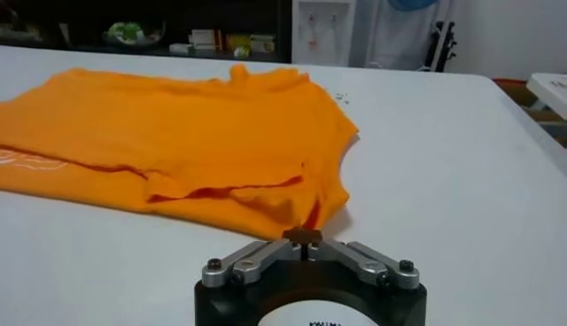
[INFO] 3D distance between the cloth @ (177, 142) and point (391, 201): 10.4 in
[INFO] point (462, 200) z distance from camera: 11.6 in
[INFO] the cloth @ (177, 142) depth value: 14.7 in
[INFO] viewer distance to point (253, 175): 12.1 in
